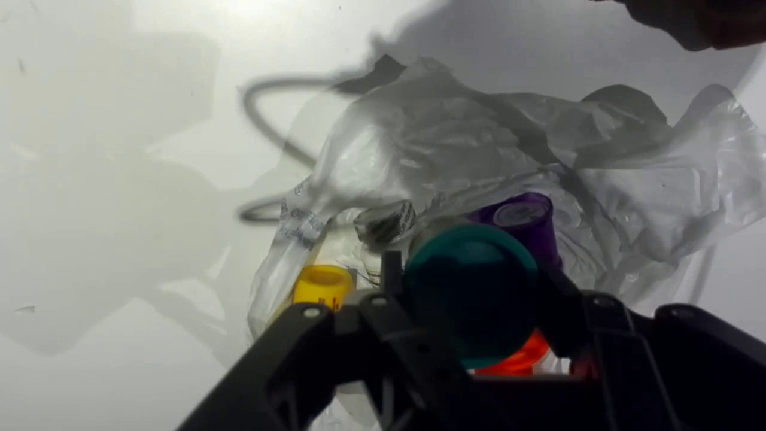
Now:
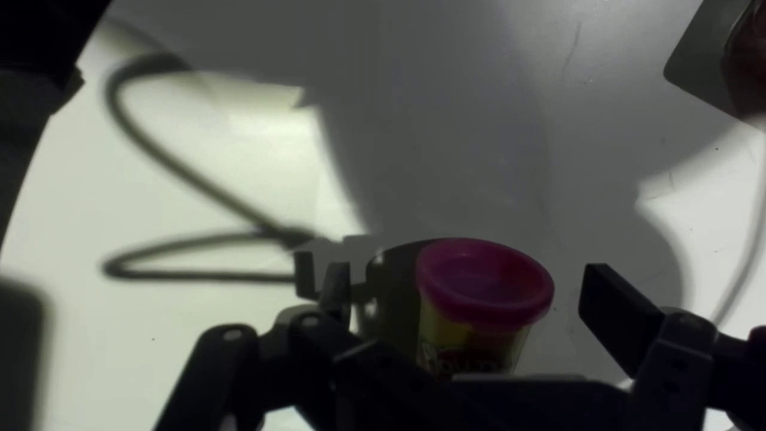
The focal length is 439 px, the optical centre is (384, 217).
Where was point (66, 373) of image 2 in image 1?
out of view
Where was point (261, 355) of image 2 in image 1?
on the gripper
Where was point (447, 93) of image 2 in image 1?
out of view
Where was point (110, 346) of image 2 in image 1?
out of view
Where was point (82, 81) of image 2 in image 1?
out of view
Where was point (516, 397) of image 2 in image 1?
on the gripper
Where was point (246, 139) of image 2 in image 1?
out of view
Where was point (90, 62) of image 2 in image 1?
out of view
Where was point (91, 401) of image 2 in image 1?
out of view
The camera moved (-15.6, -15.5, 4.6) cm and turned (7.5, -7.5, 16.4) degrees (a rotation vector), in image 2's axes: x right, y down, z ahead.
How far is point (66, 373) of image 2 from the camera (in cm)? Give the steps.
Same point in image 1: out of view, so can't triangulate
Estimated depth ≈ 19.8 cm
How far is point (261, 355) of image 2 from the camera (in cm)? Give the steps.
Same point in image 1: it moves with the camera, so can't triangulate
Estimated depth ≈ 10.9 cm
